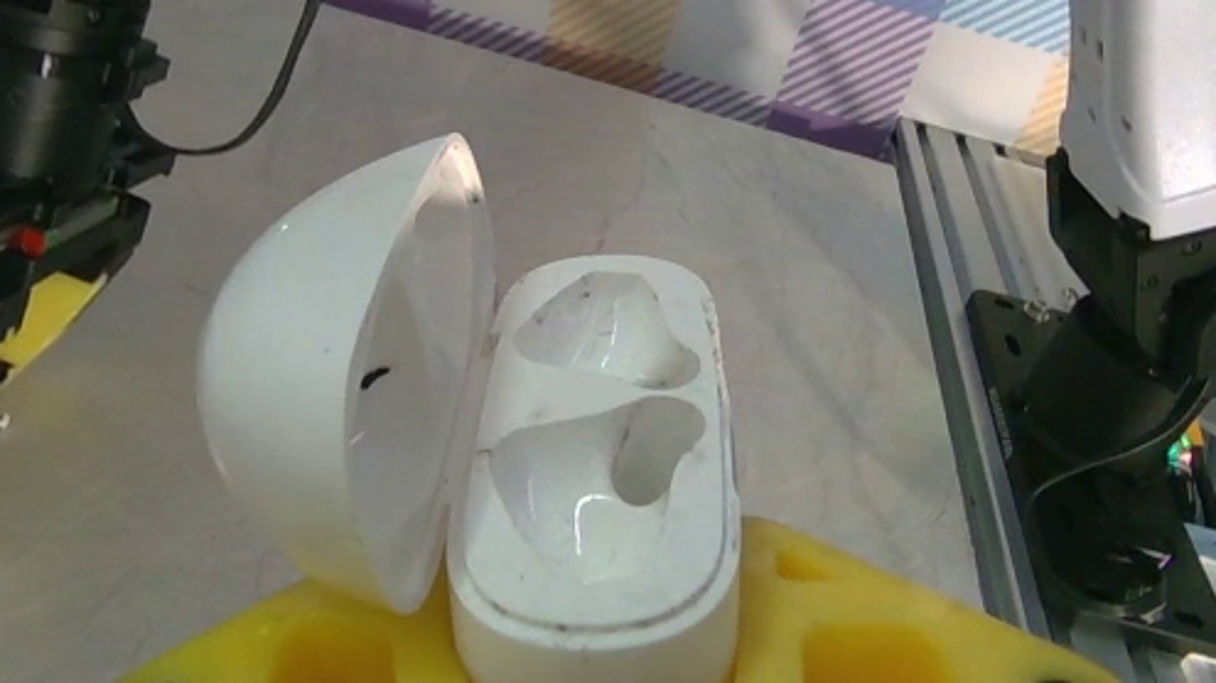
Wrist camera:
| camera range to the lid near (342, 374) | 5.9 cm |
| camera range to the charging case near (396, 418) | 7.1 cm |
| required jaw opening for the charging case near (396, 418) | 4.4 cm |
